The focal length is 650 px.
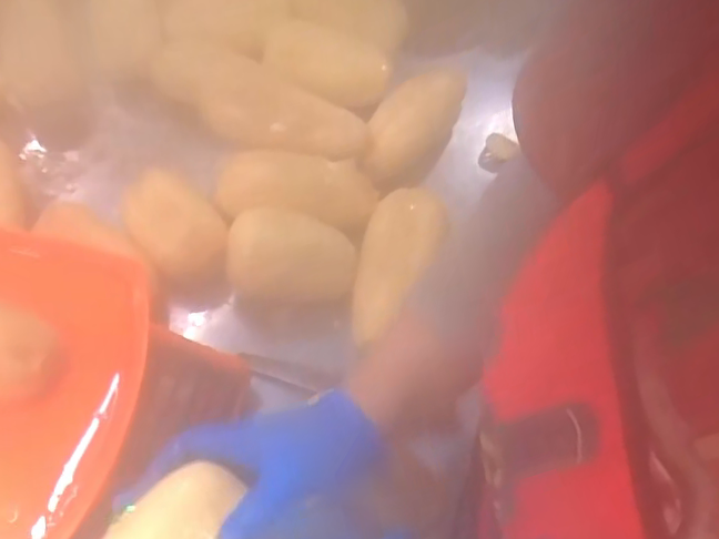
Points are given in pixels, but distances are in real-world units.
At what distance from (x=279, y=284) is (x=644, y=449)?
39.8cm

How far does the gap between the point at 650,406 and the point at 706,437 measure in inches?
0.81

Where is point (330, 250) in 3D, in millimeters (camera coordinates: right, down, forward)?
(-30, -17, 628)

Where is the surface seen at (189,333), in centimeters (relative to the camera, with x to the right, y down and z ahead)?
(-16.7, 6.3, 61.6)

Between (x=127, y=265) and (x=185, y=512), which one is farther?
(x=127, y=265)

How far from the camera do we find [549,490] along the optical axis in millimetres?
281

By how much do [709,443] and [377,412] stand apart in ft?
0.788

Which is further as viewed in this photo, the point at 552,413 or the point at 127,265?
the point at 127,265

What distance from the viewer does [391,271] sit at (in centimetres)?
60.1

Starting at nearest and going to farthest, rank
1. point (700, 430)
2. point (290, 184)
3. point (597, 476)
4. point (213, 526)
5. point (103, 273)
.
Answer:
point (700, 430)
point (597, 476)
point (213, 526)
point (103, 273)
point (290, 184)

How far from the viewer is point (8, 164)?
0.627 metres

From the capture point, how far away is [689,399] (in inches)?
9.32

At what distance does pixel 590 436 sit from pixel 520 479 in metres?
0.048

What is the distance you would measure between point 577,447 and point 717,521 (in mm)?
56

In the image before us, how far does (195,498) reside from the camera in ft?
1.241

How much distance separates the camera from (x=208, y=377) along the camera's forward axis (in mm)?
554

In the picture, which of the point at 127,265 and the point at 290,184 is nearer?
the point at 127,265

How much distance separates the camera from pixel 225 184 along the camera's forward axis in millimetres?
612

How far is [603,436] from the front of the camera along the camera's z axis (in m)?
0.260

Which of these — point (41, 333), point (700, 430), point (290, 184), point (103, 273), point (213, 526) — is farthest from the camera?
point (290, 184)

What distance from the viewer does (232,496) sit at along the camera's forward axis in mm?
383

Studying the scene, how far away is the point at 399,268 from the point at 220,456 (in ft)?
0.845

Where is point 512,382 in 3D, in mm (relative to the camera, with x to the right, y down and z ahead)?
(70, 54, 311)
